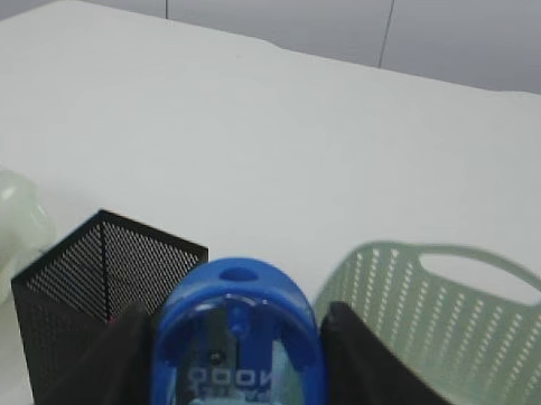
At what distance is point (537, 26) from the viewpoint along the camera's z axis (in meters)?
0.923

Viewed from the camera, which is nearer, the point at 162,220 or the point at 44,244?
the point at 44,244

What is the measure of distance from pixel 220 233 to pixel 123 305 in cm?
14.8

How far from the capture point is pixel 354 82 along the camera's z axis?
0.812 m

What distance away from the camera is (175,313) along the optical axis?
0.106 meters

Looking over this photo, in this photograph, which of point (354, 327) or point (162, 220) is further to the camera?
point (162, 220)

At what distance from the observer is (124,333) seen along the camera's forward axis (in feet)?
0.325

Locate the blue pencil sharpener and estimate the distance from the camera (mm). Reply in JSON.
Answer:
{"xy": [236, 359], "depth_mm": 109}

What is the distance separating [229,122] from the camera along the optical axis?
66.2 cm

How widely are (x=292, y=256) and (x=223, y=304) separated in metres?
0.363

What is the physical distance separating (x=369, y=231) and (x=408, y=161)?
0.151 metres

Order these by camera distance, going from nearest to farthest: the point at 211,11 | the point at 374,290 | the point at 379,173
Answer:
1. the point at 374,290
2. the point at 379,173
3. the point at 211,11

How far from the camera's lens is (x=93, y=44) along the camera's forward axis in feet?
2.756

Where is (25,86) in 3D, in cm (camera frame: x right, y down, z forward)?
(-31.3, -14.8, 69.0)

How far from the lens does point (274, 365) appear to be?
0.110 meters

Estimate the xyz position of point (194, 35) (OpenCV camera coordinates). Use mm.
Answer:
(-128, -281, 920)

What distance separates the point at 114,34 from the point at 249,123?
367 mm

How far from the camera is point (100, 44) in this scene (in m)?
0.843
